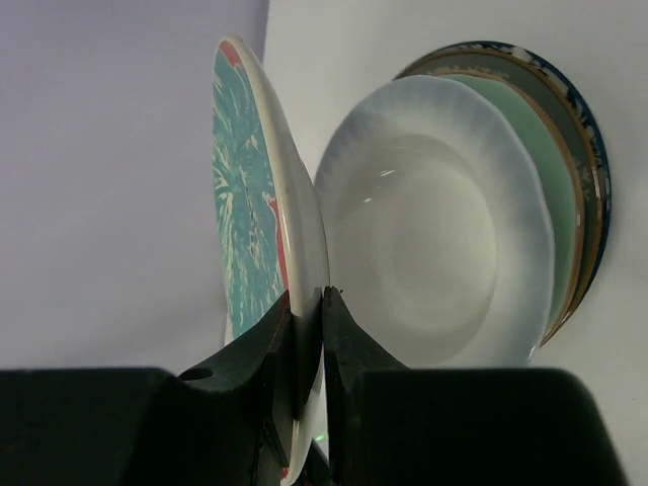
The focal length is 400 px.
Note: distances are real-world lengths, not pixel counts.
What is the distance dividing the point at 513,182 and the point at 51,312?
0.623m

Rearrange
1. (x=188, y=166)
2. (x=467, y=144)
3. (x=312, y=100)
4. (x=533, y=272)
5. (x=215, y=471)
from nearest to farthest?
1. (x=215, y=471)
2. (x=533, y=272)
3. (x=467, y=144)
4. (x=312, y=100)
5. (x=188, y=166)

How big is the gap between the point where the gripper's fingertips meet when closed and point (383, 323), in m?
0.156

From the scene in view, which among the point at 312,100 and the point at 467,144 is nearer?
the point at 467,144

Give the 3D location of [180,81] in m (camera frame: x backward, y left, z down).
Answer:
(-0.515, 0.188, -0.213)

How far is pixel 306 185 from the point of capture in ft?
0.458

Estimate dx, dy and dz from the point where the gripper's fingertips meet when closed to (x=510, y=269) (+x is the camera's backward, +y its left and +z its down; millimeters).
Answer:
(-26, -87, -9)

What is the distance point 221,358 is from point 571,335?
0.211 m

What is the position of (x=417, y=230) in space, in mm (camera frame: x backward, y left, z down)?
(-277, -63, -11)

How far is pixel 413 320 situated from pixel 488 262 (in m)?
0.074

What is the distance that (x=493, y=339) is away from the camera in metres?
0.187

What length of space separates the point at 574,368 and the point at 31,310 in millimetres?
636

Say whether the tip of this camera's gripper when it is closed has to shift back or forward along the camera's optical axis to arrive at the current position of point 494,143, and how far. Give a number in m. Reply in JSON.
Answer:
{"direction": "forward", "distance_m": 0.026}

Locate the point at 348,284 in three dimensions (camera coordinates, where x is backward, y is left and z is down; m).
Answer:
(-0.312, -0.018, 0.030)

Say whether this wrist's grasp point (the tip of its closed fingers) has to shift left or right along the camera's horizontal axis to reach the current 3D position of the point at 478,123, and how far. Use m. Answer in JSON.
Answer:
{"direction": "right", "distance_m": 0.075}

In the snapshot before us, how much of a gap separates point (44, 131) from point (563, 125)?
0.530 m

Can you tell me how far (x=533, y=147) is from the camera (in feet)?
0.638

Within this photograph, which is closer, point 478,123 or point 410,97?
point 478,123

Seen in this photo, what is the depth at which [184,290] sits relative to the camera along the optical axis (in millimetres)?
652

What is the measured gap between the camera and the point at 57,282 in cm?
54.8

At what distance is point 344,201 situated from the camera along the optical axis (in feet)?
1.001

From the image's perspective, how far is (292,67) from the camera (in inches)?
18.12

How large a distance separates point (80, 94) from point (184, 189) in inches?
6.74

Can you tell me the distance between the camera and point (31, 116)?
0.454 m

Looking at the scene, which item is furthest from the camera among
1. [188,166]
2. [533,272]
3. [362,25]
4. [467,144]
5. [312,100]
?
[188,166]

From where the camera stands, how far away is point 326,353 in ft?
0.288

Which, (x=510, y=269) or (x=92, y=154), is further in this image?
(x=92, y=154)
